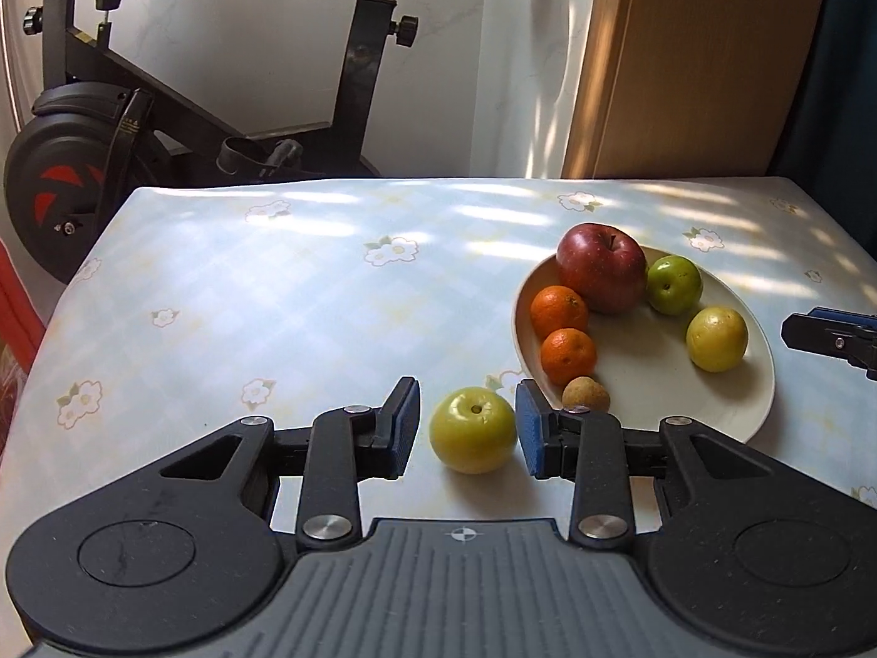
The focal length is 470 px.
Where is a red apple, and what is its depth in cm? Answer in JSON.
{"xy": [600, 262], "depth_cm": 30.1}
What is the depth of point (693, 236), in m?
0.434
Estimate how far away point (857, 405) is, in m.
0.279
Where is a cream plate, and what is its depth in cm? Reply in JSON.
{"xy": [646, 367], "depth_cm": 30.5}
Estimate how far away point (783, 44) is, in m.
0.445
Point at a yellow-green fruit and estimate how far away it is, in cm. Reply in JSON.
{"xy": [472, 429], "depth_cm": 22.5}
